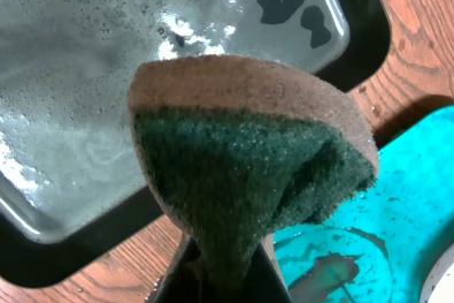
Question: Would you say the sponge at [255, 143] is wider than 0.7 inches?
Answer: yes

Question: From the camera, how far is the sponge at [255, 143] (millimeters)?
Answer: 68 millimeters, roughly.

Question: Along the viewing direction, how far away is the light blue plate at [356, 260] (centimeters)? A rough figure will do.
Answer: Looks like 32 centimeters.

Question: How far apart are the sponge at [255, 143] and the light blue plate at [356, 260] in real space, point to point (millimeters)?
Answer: Roughly 301 millimeters.

